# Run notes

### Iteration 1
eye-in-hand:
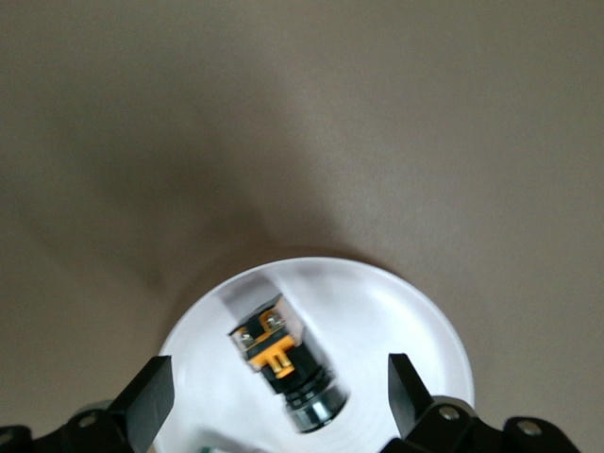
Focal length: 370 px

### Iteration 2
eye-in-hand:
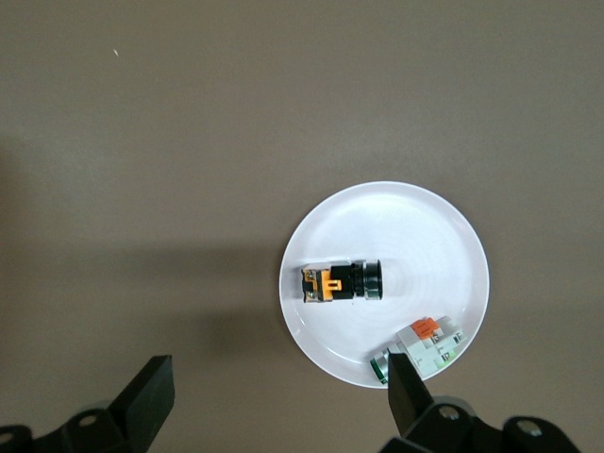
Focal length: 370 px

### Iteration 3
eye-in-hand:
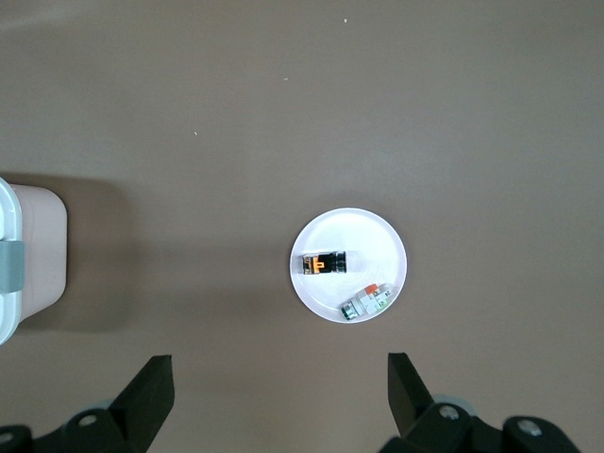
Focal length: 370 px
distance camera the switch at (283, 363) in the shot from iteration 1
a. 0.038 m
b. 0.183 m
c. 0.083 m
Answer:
b.
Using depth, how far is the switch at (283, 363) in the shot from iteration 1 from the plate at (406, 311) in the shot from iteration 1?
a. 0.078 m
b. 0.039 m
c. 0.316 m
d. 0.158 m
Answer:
a.
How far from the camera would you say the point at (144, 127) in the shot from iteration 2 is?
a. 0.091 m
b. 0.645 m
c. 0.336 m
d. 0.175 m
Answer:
c.
